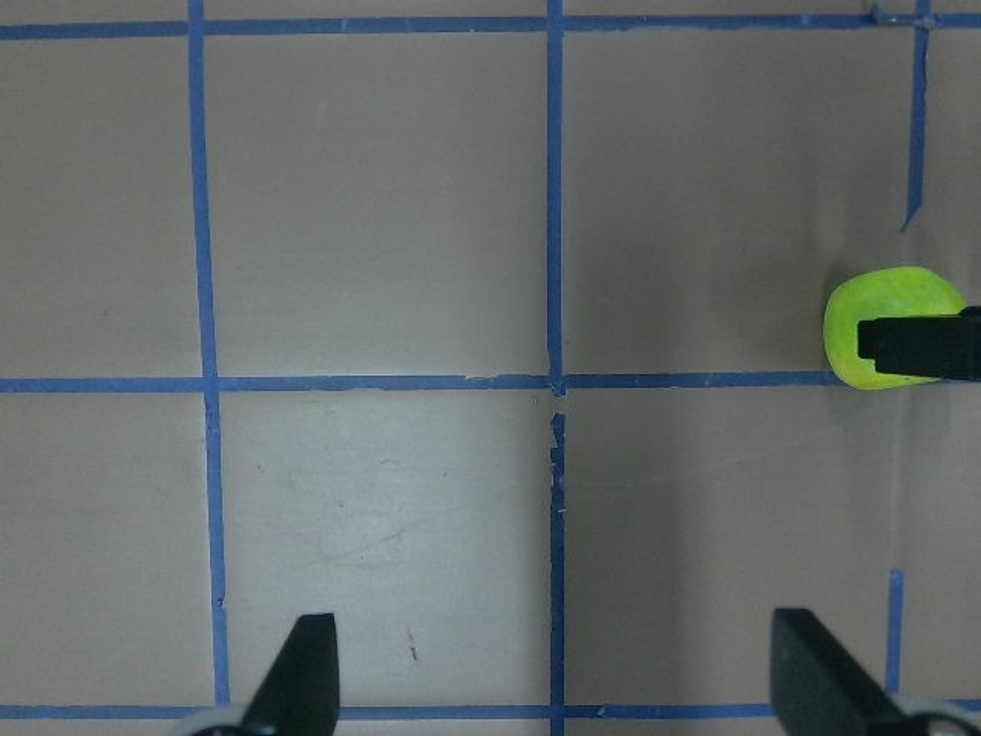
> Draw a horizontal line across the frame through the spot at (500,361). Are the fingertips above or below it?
below
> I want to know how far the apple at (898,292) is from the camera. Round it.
roughly 43 cm
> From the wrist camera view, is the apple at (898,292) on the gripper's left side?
no
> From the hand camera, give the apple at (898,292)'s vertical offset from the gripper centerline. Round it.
7 cm up
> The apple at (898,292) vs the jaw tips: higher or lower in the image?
higher
